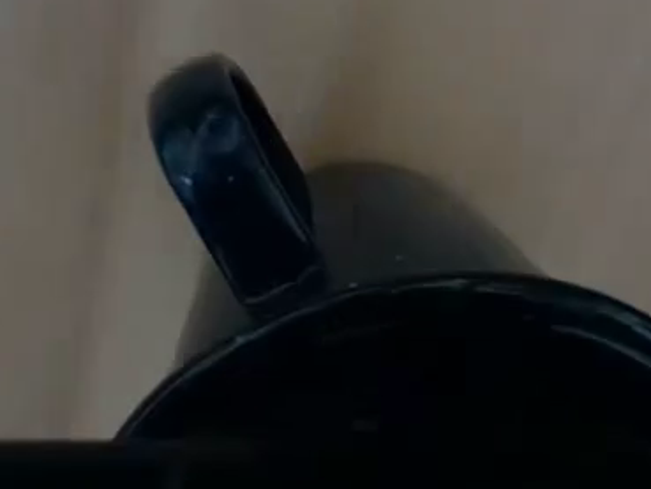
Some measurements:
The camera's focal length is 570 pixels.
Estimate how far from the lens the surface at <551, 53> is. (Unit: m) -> approximately 0.154m
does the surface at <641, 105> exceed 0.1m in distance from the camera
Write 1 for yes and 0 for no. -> 1
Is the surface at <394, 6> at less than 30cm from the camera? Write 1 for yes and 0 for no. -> 1
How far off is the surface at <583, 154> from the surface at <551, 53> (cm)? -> approximately 3.1cm
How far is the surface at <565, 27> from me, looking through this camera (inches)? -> approximately 6.0in
